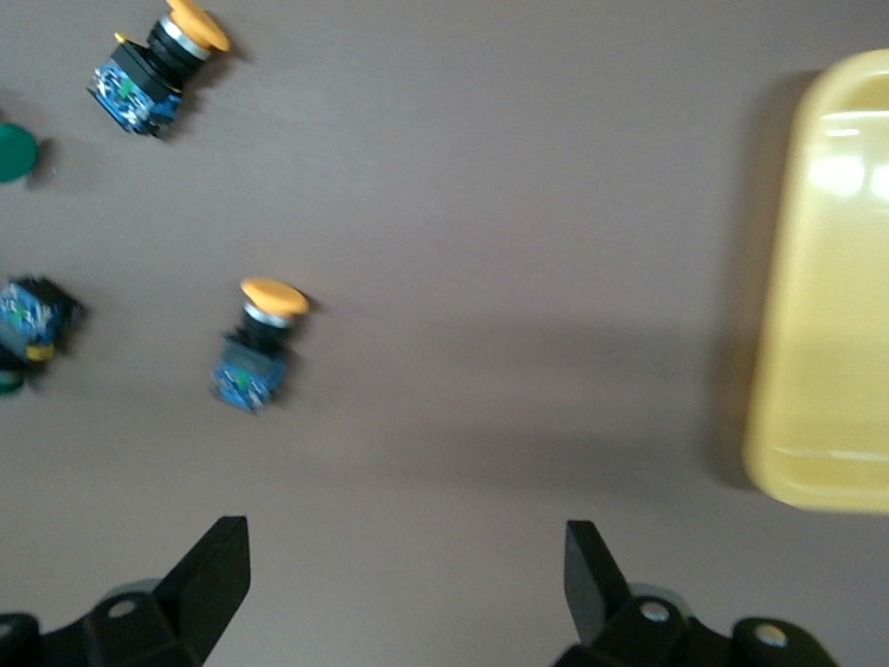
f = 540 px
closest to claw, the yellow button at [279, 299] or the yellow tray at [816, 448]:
the yellow button
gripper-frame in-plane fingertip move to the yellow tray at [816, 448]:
25.6 cm to the right / 3.7 cm down
